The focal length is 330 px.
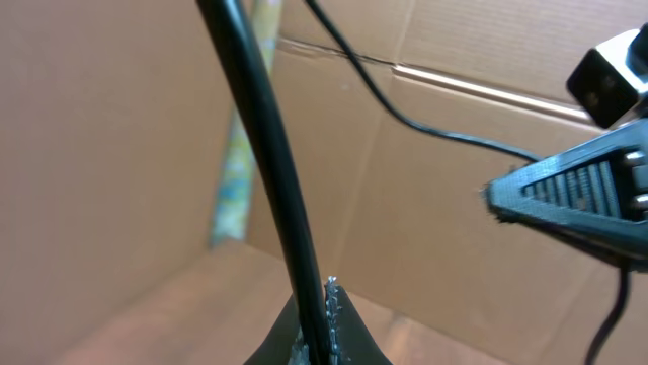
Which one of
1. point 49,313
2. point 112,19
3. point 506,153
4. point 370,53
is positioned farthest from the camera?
point 370,53

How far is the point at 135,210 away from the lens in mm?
446

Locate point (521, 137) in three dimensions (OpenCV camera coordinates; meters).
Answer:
(0.293, -0.068, 0.487)

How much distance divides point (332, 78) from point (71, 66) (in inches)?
14.41

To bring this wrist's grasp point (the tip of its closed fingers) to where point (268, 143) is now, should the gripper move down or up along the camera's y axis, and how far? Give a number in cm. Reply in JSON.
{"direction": "up", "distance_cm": 4.0}

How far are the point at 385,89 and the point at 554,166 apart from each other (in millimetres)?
398

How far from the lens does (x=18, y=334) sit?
1.158 ft

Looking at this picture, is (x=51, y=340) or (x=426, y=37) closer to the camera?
(x=51, y=340)

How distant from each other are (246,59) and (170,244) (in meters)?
0.57

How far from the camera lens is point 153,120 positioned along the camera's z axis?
16.54 inches

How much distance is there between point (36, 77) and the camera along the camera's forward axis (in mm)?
288

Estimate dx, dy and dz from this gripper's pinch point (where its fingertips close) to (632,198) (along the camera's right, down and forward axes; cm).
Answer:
(14.4, -2.7, 5.6)

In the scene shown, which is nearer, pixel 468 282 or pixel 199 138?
pixel 199 138

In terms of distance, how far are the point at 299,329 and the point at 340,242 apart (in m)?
0.58

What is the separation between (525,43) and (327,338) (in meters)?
0.54

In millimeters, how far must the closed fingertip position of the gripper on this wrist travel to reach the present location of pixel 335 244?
553

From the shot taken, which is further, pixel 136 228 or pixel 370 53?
pixel 370 53

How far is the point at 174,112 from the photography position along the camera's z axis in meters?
0.45

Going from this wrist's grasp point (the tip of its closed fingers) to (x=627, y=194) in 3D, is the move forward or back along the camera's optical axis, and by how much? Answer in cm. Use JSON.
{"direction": "forward", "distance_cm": 5.7}

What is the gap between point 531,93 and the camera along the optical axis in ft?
1.55

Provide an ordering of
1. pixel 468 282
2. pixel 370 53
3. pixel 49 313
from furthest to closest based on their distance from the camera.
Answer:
pixel 468 282 → pixel 370 53 → pixel 49 313

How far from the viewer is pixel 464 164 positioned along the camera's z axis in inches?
20.63

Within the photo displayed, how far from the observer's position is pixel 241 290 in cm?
58.2

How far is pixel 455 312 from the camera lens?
0.59 meters

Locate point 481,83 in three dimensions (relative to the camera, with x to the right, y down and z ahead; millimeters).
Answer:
(234, -149, 490)

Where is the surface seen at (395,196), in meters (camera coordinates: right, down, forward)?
(0.123, 0.023, 0.576)

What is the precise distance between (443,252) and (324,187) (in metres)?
0.24
